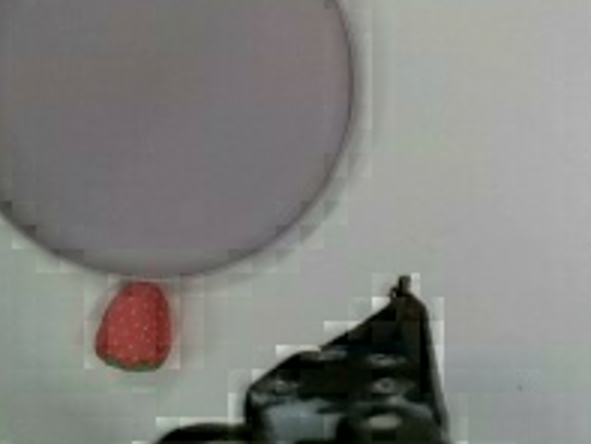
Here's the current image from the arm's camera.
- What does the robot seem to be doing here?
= Possibly reaching to pick something up
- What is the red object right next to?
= The large round greyish disc
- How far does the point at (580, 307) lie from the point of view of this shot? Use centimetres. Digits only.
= 54.8
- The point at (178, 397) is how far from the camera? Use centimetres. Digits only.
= 56.8
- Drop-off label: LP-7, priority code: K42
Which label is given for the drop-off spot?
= The drop-off label is LP-7.
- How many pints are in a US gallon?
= 8 pints
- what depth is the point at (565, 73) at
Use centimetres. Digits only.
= 54.3
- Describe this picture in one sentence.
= A red toy-like strawberry sits on a pale surface beside a large round greyish disc, with a black gripper reaching in from the bottom.
